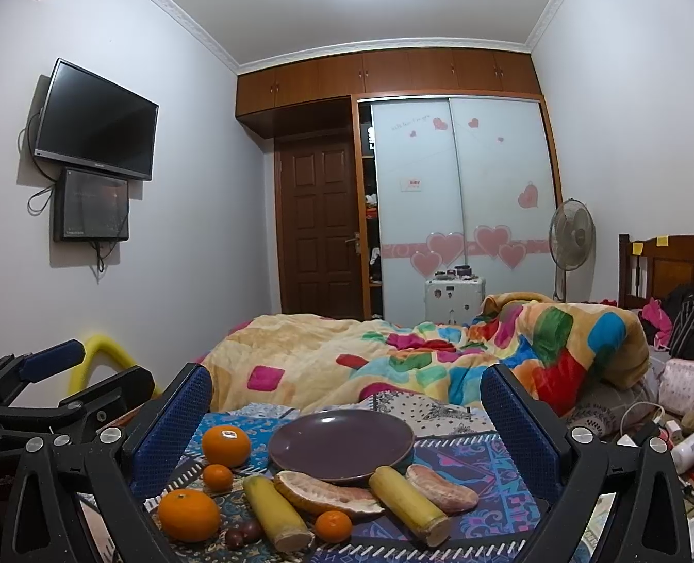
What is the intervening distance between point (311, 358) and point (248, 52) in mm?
2537

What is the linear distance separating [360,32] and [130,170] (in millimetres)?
1965

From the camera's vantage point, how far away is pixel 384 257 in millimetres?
2287

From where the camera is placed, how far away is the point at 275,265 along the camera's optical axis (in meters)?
3.055

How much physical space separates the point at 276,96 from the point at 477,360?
2483 mm

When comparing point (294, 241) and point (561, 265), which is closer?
point (561, 265)

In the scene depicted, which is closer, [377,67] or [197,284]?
[197,284]

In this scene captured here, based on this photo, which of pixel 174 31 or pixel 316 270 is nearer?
pixel 174 31

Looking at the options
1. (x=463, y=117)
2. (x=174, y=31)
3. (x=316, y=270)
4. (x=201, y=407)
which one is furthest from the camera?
(x=316, y=270)

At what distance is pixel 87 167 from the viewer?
3.055 feet

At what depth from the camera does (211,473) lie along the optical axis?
0.296 metres

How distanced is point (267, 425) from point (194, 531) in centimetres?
27.5

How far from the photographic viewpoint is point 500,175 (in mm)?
2048

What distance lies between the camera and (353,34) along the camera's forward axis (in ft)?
6.428

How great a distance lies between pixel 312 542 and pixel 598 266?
6.856ft

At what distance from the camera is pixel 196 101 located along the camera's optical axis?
178.0 centimetres

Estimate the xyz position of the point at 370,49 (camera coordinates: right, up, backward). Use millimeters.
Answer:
(192, 1880, -2080)

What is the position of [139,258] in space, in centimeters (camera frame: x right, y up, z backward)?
(-105.9, 11.7, -138.0)

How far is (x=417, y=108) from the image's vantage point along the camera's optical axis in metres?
2.134

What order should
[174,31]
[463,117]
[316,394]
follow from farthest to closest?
1. [463,117]
2. [174,31]
3. [316,394]

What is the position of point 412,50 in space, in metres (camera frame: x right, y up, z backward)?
(0.533, 1.859, -2.041)

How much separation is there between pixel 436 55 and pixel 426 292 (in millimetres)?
1896

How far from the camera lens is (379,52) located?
209.0 cm
